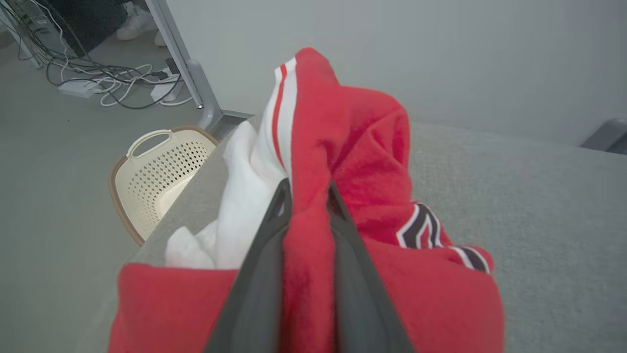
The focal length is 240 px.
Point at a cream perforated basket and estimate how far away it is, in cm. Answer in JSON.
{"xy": [157, 171], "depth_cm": 62.5}
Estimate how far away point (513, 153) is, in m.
0.233
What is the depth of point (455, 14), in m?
0.380
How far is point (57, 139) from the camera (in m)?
0.879
